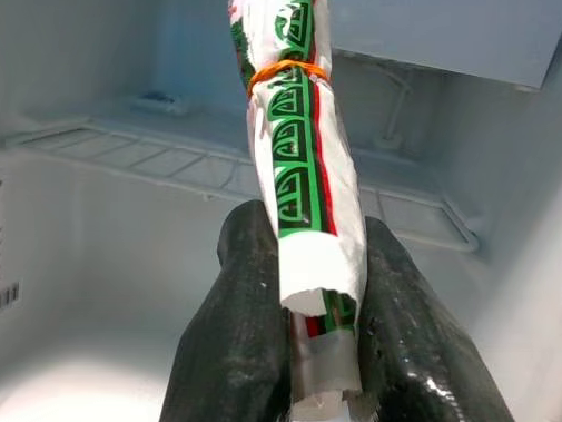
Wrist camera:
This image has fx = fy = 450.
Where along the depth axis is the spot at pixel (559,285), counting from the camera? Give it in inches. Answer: The spot at pixel (559,285) is at a depth of 7.8 inches.
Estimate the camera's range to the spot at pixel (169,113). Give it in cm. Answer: Looking through the camera, the spot at pixel (169,113) is about 44.9 centimetres away.
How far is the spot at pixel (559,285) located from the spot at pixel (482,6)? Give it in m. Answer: The vector from the spot at pixel (559,285) to the spot at pixel (482,6) has a length of 0.140 metres.
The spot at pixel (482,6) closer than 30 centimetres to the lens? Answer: Yes
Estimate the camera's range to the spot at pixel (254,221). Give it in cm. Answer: The distance between the lens and the spot at pixel (254,221) is 7.8 centimetres.
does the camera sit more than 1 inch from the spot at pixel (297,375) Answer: Yes
